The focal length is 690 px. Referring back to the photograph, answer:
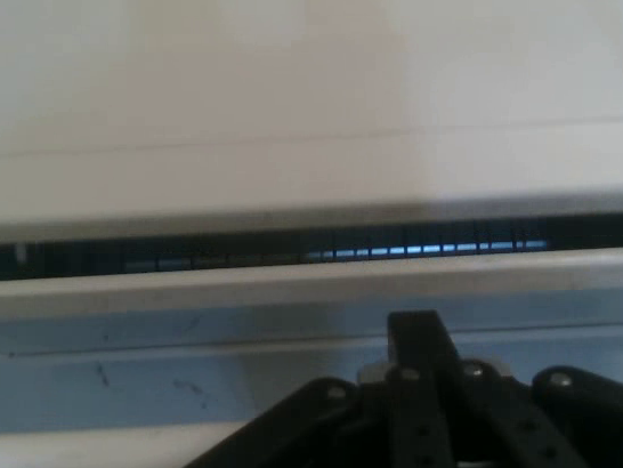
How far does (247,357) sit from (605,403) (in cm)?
36.4

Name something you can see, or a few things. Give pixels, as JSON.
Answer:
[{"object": "dark slit", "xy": [212, 256]}, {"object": "handle bar", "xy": [64, 458]}]

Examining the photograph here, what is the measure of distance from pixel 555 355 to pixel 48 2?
396mm

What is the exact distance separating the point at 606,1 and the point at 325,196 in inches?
3.96

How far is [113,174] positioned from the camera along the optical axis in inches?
7.49

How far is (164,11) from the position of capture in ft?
0.677

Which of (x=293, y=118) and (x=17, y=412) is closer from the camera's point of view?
(x=293, y=118)

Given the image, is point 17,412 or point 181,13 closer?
point 181,13

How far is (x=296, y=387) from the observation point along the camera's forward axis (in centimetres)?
46.9

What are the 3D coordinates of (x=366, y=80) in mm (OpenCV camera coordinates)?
(16, -44, 198)

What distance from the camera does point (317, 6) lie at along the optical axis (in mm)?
206

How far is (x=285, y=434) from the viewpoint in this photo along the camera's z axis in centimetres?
11.9

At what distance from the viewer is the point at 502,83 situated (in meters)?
0.197

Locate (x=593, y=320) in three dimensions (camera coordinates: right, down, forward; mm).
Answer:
(188, 58, 471)

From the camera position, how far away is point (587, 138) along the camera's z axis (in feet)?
0.630

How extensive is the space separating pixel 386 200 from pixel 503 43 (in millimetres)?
58

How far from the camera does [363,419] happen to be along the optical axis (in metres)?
0.128

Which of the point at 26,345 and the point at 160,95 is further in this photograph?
the point at 26,345
